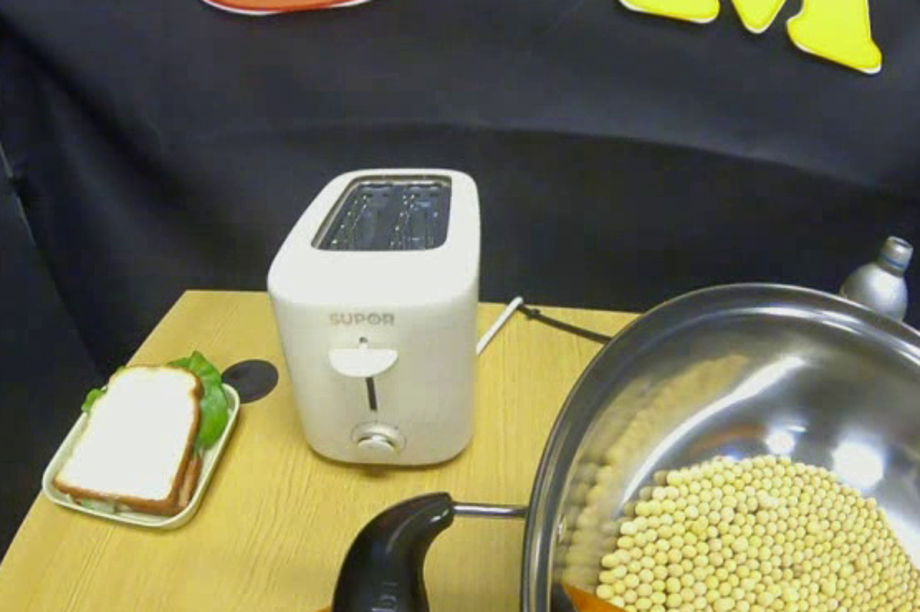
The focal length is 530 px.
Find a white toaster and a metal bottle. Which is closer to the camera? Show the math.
White toaster: at (371, 283), depth ≈ 26.6 cm
Metal bottle: at (871, 288), depth ≈ 33.6 cm
Comparison: 26.6 < 33.6
Answer: white toaster
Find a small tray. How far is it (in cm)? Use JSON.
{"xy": [209, 457], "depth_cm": 34.0}
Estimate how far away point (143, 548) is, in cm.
28.6
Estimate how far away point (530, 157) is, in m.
0.50
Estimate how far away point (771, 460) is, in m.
0.22
